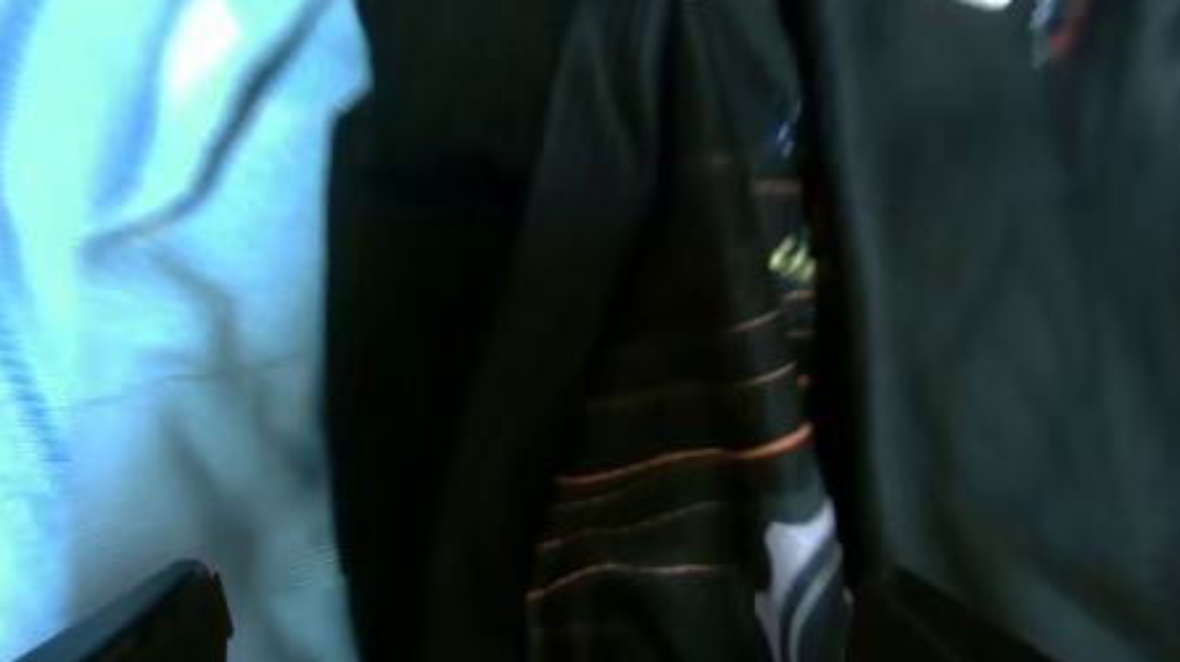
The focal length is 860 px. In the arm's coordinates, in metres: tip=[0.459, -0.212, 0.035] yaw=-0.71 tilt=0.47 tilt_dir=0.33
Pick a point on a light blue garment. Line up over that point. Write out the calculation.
Light blue garment: at (54, 6)
Where the gripper would land: (494, 549)
Error right in the image: about -0.058 m
Error up in the image: about 0.073 m
Image right, in the arm's axes = (cos(yaw), sin(yaw)) = (cos(-0.71), sin(-0.71)) = (0.758, -0.652)
Image up, in the arm's axes = (-sin(yaw), cos(yaw)) = (0.652, 0.758)
Move = error right * image right + error up * image up = -0.058 * (0.758, -0.652) + 0.073 * (0.652, 0.758) = (0.004, 0.093) m
New position = tip + move = (0.459, -0.212) + (0.004, 0.093) = (0.463, -0.119) m
Length of the move = sqrt(0.004^2 + 0.093^2) = 0.093 m
Lined up to begin with (within 0.02 m)? 0.093 >= 0.02, so no
